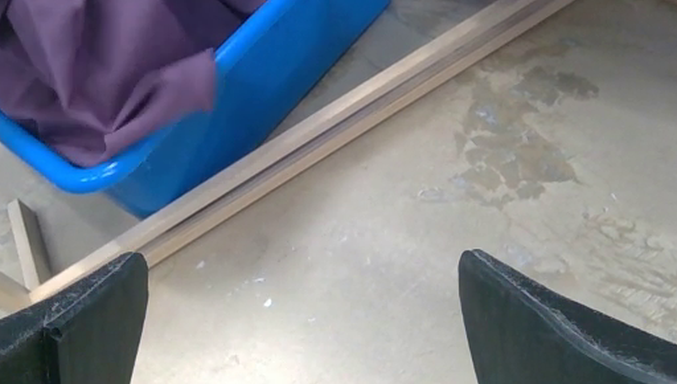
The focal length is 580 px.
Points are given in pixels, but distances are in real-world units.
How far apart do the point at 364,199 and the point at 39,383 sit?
38.4 centimetres

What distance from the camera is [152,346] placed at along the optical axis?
43.3 centimetres

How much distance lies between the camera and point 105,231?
0.506 m

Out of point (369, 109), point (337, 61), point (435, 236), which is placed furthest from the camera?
point (337, 61)

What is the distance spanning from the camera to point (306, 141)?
46.3 centimetres

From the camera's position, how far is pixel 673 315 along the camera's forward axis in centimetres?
36.5

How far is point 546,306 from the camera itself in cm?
10.3

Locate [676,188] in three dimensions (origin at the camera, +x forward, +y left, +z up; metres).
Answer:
(0.411, -0.235, 0.002)

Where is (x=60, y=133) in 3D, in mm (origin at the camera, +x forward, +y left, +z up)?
(410, 205, 43)

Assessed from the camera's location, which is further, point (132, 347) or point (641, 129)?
point (641, 129)

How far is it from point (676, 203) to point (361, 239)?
0.722 ft

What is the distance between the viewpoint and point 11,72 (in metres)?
0.397

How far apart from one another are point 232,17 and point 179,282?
0.253 metres

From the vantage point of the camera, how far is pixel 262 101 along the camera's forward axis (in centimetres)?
47.5

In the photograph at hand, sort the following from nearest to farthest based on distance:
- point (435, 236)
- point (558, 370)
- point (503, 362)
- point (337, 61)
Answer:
point (558, 370) → point (503, 362) → point (435, 236) → point (337, 61)

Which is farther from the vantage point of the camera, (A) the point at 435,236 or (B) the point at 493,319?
(A) the point at 435,236

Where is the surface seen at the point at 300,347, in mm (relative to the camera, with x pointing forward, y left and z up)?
(407, 27, -111)

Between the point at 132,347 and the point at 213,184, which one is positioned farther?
the point at 213,184

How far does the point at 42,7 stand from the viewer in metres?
0.357

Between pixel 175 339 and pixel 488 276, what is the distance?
0.356 m

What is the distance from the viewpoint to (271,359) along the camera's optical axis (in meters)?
0.407

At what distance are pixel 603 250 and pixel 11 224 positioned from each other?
0.490 metres

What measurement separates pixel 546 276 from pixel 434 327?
84 millimetres
